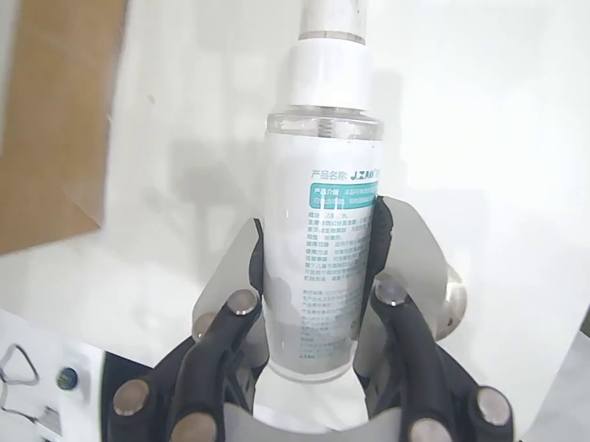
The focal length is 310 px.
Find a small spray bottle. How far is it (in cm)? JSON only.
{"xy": [321, 145], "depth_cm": 9.3}
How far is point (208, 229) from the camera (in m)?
0.205
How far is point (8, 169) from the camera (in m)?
0.146
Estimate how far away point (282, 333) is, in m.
0.114
